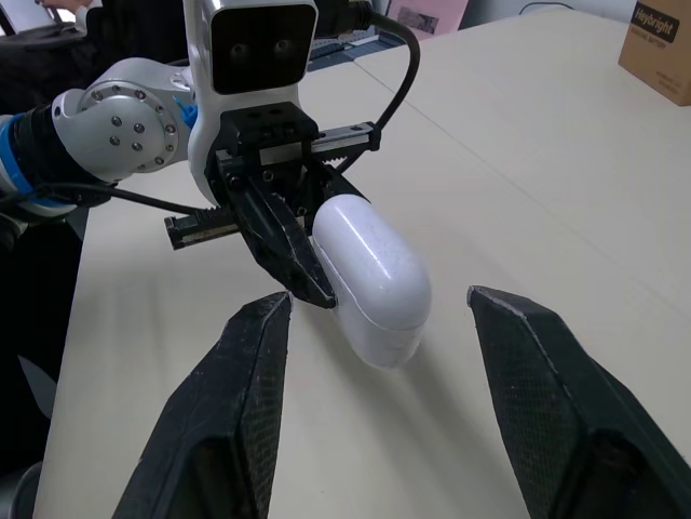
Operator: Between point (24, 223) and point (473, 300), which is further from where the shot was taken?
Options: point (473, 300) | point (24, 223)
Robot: point (24, 223)
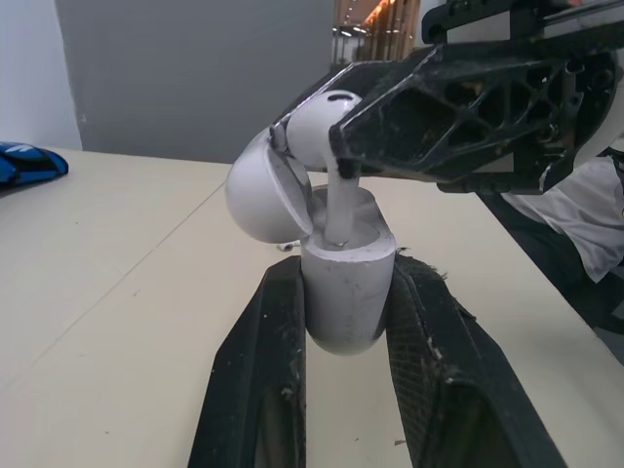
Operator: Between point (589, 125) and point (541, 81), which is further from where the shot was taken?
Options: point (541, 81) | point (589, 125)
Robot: point (589, 125)
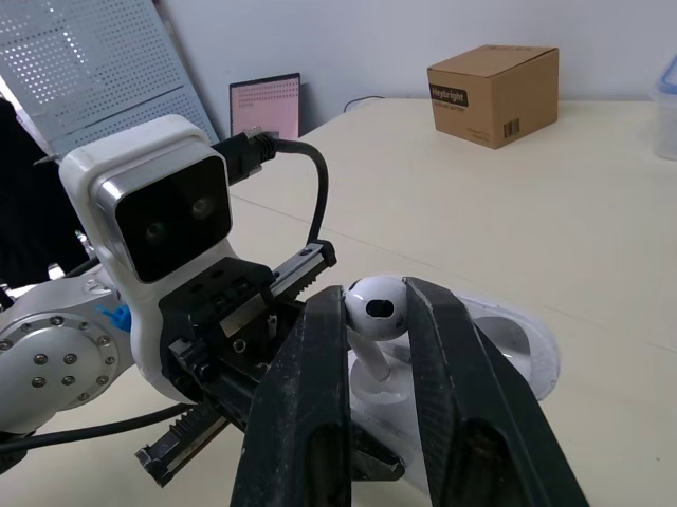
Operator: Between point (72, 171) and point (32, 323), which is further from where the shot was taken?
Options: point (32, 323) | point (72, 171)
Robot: point (32, 323)
